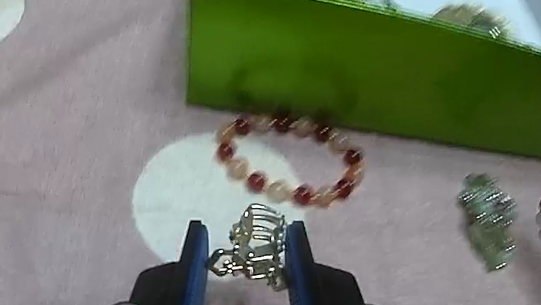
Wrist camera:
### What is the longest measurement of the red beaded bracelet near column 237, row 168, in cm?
The true length of the red beaded bracelet near column 237, row 168, not its pixel size, is 6.9 cm.

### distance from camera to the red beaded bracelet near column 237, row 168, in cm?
The z-distance from the camera to the red beaded bracelet near column 237, row 168 is 18.9 cm.

